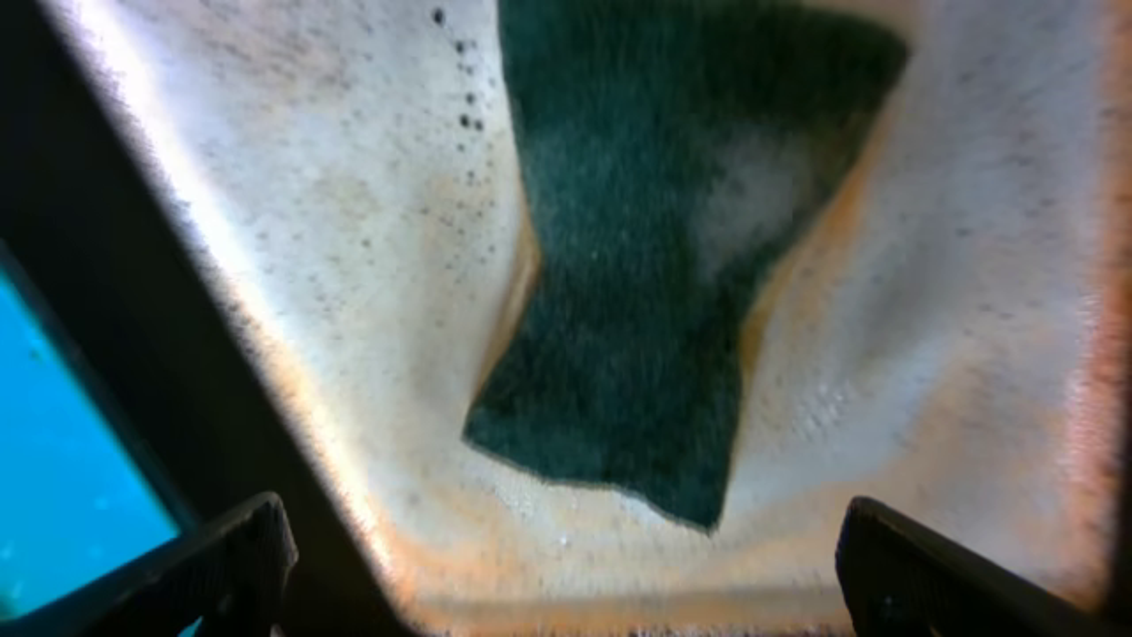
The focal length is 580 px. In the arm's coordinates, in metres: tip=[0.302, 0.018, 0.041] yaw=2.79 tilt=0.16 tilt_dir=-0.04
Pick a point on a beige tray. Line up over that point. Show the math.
Beige tray: at (938, 335)
Where the gripper would land: (574, 457)
Gap right in the image: about 0.065 m
Gap up in the image: about 0.024 m
Image right, in the arm's axes = (cos(yaw), sin(yaw)) = (cos(2.79), sin(2.79)) = (-0.939, 0.344)
Image up, in the arm's axes = (-sin(yaw), cos(yaw)) = (-0.344, -0.939)
Move = gap right * image right + gap up * image up = 0.065 * (-0.939, 0.344) + 0.024 * (-0.344, -0.939) = (-0.069, 0.000) m
Goal = tip + move = (0.302, 0.018) + (-0.069, 0.000) = (0.233, 0.018) m
Length of the move = sqrt((-0.069)^2 + 0.000^2) = 0.069 m
Lined up before the move (within 0.02 m)? 0.069 >= 0.02, so no
